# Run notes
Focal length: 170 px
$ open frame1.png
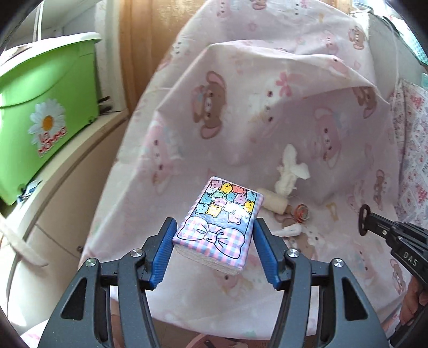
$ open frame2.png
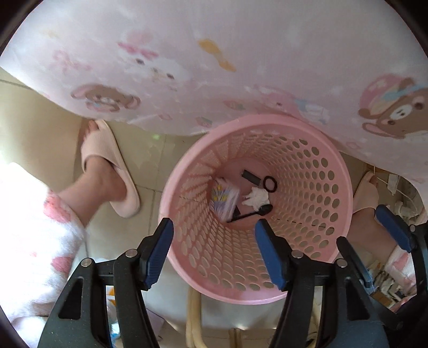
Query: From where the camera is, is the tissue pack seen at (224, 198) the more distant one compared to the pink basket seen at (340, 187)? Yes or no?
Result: Yes.
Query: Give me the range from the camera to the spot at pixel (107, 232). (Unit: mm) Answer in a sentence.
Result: I'd say 409 mm.
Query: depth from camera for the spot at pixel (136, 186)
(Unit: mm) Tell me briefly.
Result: 389 mm or so.
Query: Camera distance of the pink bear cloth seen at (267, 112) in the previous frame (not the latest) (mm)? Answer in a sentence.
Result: The camera is 173 mm from the pink bear cloth seen at (267, 112) in the previous frame (not the latest).
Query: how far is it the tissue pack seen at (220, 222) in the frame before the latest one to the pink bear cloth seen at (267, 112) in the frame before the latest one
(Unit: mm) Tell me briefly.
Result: Approximately 137 mm.
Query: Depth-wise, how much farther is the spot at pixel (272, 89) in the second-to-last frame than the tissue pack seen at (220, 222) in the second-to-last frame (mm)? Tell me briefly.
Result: 48 mm behind.
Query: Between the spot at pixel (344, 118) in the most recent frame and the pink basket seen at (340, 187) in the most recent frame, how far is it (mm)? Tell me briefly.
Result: 132 mm or so.
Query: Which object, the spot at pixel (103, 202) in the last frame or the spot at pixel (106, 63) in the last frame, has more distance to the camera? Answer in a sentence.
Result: The spot at pixel (103, 202) in the last frame is more distant.
